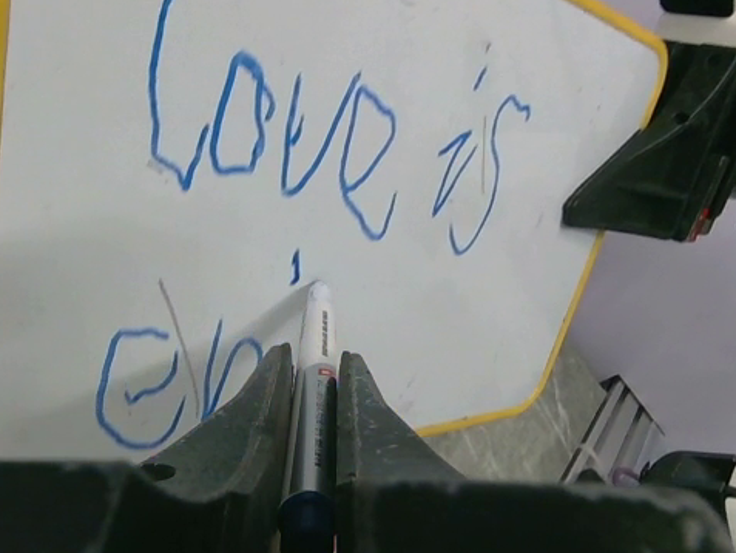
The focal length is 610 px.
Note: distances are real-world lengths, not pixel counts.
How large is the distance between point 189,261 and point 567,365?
61.0cm

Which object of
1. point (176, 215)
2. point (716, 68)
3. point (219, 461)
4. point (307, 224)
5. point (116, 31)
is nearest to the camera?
point (219, 461)

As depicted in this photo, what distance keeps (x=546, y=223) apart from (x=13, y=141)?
0.770 ft

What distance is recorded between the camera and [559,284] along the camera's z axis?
0.330 m

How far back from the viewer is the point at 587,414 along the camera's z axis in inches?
26.74

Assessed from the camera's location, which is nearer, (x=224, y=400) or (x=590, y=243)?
(x=224, y=400)

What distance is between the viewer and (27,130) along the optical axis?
143mm

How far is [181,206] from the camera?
6.93 inches

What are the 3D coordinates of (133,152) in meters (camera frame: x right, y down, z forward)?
(-0.064, -0.034, 0.162)

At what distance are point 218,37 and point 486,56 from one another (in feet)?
0.363

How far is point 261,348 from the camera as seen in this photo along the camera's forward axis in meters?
0.215

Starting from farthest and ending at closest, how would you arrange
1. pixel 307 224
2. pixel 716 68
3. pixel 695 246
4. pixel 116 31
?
1. pixel 695 246
2. pixel 716 68
3. pixel 307 224
4. pixel 116 31

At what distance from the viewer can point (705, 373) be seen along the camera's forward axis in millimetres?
709

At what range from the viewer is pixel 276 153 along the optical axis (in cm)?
19.0

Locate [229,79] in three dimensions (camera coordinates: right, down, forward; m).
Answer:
(-0.040, -0.056, 0.172)

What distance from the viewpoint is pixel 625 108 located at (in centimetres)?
30.6

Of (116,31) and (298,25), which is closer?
(116,31)

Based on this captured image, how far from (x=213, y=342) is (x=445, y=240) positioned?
4.23 inches

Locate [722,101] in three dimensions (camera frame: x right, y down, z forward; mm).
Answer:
(181, -89, 315)

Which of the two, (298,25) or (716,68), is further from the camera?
(716,68)

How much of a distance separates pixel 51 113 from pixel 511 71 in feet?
0.564

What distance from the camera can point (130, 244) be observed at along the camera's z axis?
17.0 cm
